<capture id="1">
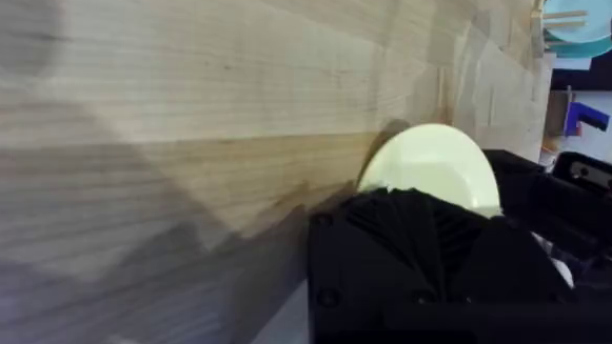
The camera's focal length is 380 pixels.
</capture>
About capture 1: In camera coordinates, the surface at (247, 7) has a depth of 12 cm.
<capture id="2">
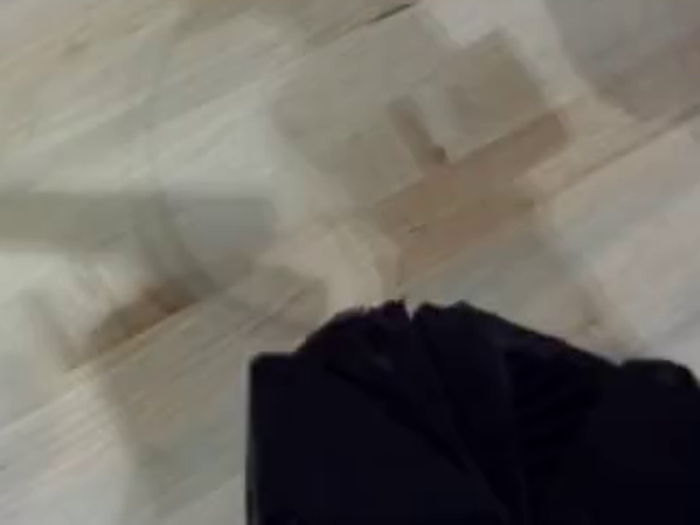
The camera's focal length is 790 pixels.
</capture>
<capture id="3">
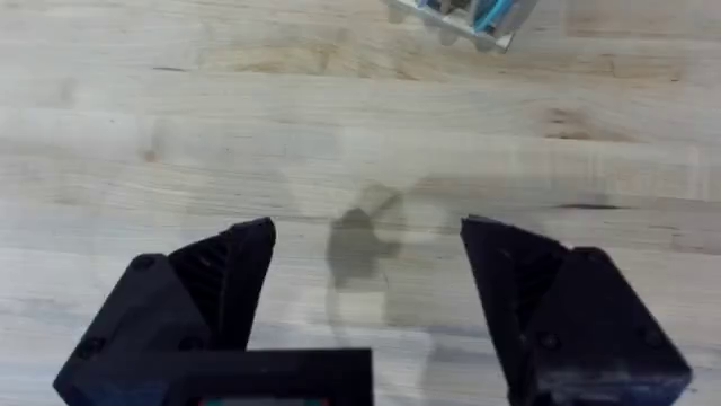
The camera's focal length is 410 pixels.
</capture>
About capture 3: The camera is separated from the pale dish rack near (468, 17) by 35 cm.
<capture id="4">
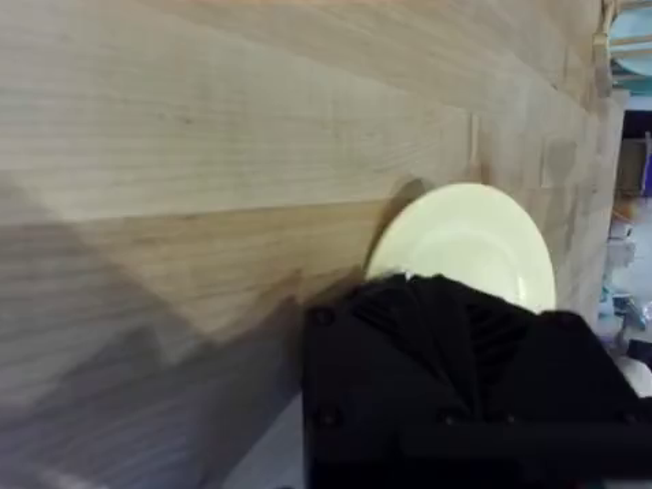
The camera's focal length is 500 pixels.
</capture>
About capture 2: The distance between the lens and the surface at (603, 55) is 49 cm.
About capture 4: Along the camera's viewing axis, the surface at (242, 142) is 13 cm out.
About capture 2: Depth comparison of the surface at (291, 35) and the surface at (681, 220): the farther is the surface at (681, 220).
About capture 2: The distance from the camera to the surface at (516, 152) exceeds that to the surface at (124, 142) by 7 cm.
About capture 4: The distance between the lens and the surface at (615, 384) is 14 cm.
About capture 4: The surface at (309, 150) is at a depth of 16 cm.
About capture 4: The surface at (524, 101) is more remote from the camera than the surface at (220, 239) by 25 cm.
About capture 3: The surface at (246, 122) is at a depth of 39 cm.
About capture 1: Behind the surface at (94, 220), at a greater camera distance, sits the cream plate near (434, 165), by 12 cm.
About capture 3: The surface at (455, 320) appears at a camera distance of 36 cm.
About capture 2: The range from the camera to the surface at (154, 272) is 41 cm.
